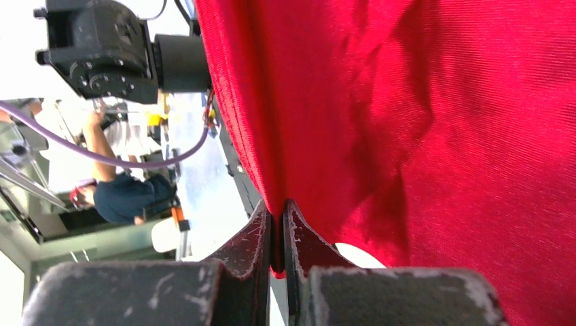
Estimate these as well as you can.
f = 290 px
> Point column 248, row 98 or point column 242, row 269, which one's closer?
point column 242, row 269
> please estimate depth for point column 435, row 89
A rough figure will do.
approx. 12 centimetres
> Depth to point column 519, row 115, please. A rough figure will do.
approx. 10 centimetres
